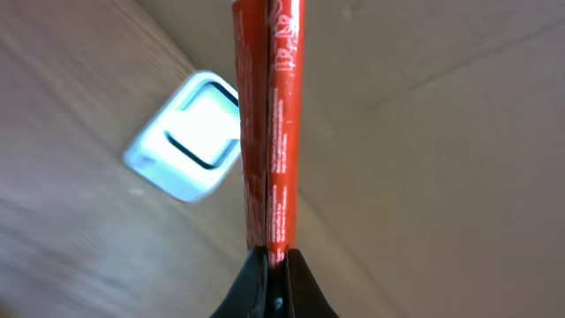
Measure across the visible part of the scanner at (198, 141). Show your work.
Actual span ≈ 9.2 cm
Opposite edges: (161, 110), (230, 169)
Span in the image = √((230 - 161)² + (169 - 110)²) = 91 px
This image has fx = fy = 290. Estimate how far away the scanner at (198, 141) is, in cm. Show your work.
Depth = focal length × actual span / span in the image = 290 × 9.2 / 91 = 29.3 cm
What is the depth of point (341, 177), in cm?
40.2
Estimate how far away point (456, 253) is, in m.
0.38
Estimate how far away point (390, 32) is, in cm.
26.3
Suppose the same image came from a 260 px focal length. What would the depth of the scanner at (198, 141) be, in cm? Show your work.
Depth = focal length × actual span / span in the image = 260 × 9.2 / 91 = 26.3 cm
